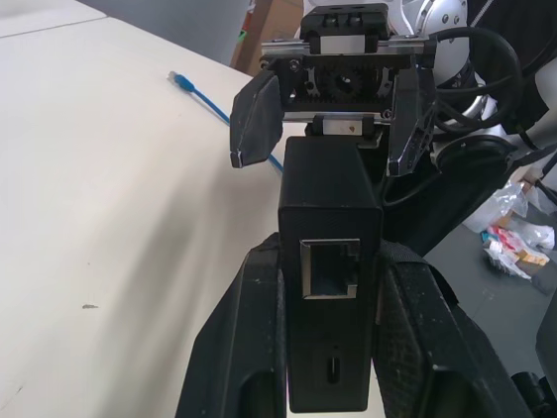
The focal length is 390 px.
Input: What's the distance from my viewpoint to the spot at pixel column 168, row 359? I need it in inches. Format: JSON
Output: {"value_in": 7.5}
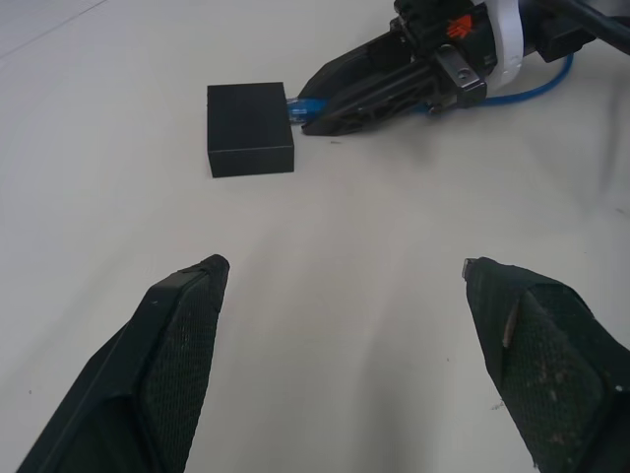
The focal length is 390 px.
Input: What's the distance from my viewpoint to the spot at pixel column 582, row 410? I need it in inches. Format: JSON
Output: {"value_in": 2.4}
